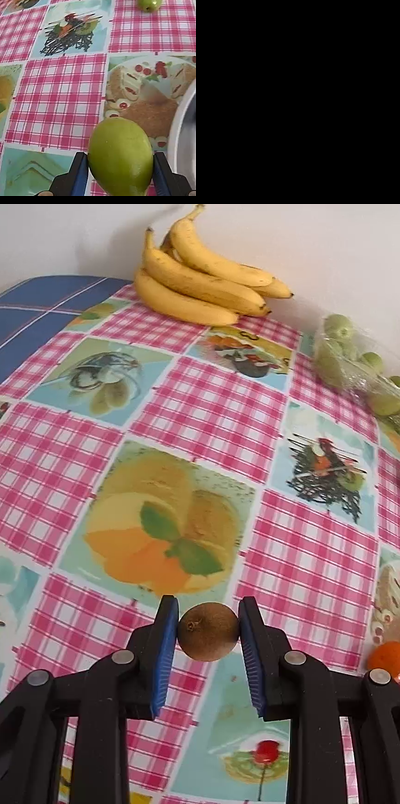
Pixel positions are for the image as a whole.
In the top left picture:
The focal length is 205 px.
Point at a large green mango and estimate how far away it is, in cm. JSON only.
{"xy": [120, 159], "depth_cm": 10.5}
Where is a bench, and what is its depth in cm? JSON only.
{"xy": [65, 89], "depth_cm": 24.3}
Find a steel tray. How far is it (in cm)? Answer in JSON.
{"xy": [188, 109], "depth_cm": 17.6}
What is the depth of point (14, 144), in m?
0.22
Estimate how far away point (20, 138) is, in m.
0.23
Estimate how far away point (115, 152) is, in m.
0.11
